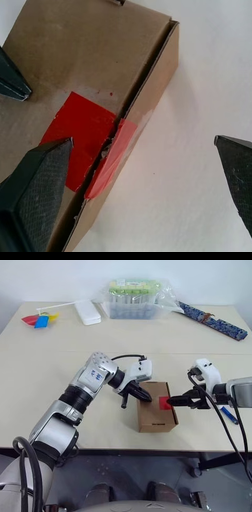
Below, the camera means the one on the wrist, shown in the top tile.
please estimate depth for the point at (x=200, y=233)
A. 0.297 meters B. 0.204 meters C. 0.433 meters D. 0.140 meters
D. 0.140 meters

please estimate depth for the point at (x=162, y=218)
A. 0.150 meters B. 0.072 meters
A. 0.150 meters

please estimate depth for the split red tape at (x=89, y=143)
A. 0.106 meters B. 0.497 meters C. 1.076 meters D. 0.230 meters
A. 0.106 meters

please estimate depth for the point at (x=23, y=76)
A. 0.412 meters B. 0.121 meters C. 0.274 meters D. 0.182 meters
B. 0.121 meters

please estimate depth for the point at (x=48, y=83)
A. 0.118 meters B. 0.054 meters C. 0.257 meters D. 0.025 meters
A. 0.118 meters

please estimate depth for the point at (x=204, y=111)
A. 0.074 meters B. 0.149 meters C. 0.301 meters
B. 0.149 meters

